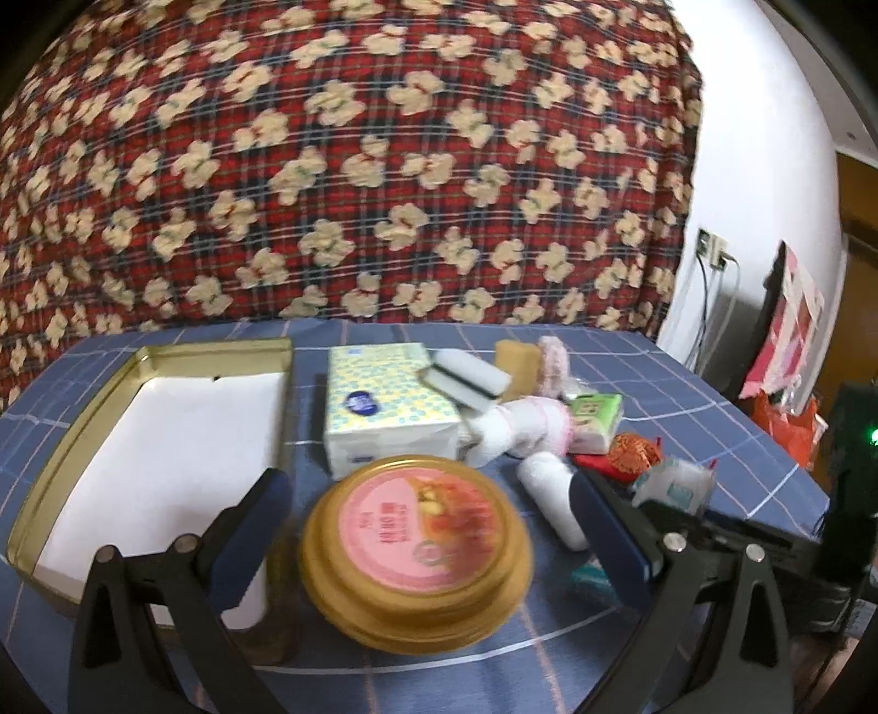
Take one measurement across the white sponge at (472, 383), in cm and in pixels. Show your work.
True size ≈ 5.5 cm
Endpoints: (432, 360), (499, 398)
Apparent size = √((499 - 432)² + (398 - 360)²) = 77 px
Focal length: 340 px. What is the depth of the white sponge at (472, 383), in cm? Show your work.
Depth = focal length × true size / apparent size = 340 × 5.5 / 77 = 24.3 cm
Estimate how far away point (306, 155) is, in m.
0.349
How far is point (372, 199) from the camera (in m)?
0.412
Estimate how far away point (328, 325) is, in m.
0.471
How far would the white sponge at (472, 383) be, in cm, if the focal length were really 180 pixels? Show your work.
Depth = focal length × true size / apparent size = 180 × 5.5 / 77 = 12.9 cm
